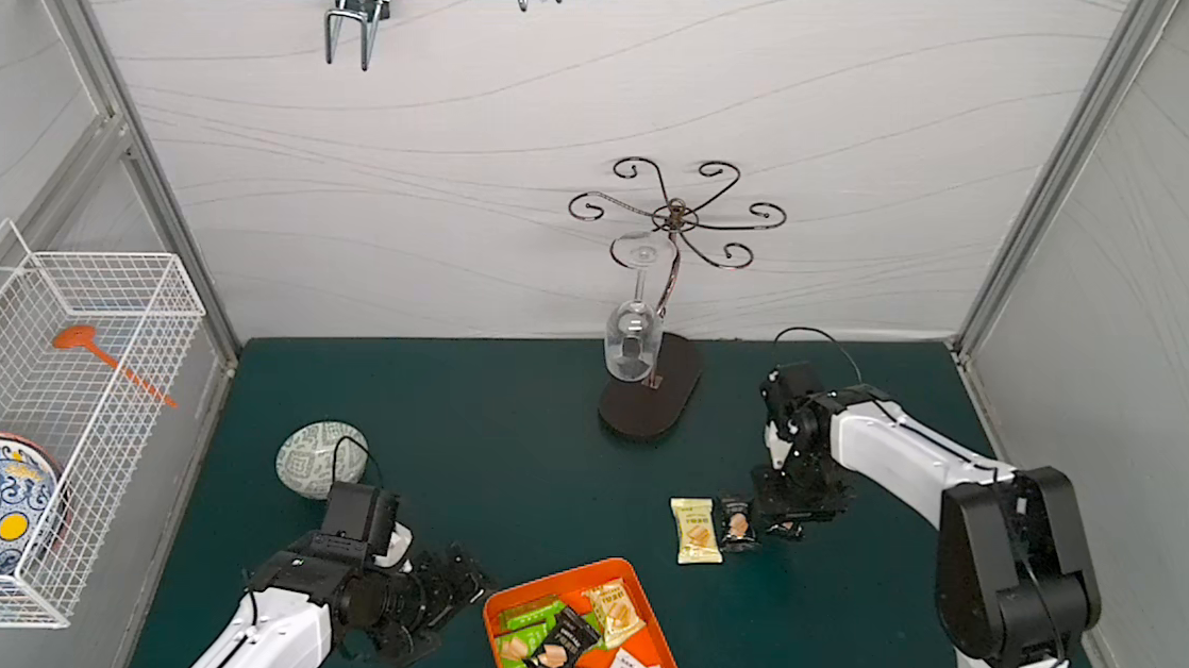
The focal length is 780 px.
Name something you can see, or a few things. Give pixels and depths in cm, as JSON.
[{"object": "black scrolled glass stand", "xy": [642, 408], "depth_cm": 115.3}, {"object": "clear wine glass", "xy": [635, 334], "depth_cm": 96.6}]
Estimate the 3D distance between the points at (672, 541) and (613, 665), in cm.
19.1
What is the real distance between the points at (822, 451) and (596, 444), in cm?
44.1
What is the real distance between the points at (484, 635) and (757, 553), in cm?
37.1
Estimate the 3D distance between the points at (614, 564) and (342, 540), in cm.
35.9
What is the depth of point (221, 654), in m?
0.52
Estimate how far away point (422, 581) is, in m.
0.76
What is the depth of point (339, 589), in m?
0.60
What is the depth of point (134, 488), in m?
0.69
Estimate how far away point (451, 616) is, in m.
0.77
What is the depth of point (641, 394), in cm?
115.8
